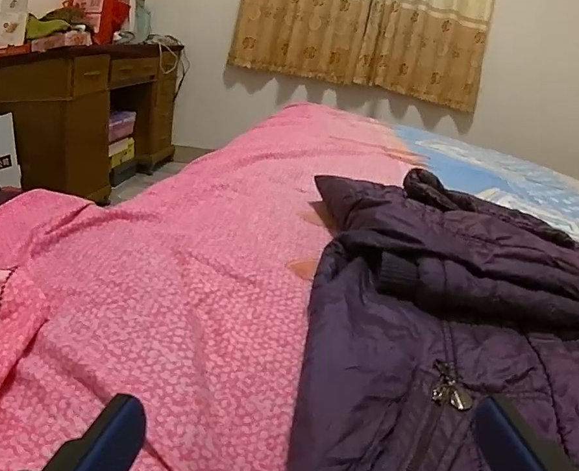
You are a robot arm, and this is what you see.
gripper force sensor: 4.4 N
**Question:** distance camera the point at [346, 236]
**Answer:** 14.5 in from the camera.

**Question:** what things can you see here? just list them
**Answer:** jacket, bed, pink bedding, desk, curtains, wall, gripper tips

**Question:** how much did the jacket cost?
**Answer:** can't tell from a photo

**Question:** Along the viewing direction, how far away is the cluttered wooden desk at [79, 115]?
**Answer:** 57.3 in, roughly.

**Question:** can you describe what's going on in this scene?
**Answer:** this looks like a bedroom with a bed covered in pink patterned fabric, and a dark purple jacket is lying on it. there's a wooden desk with a pile of things on top at the back left, and patterned tan curtains hang on the far wall. the dark tips of a gripper poke in at the bottom.

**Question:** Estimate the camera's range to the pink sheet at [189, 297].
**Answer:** The camera is 11.5 in from the pink sheet at [189, 297].

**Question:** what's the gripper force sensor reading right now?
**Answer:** the gripper force sensor reads 4.4 N.

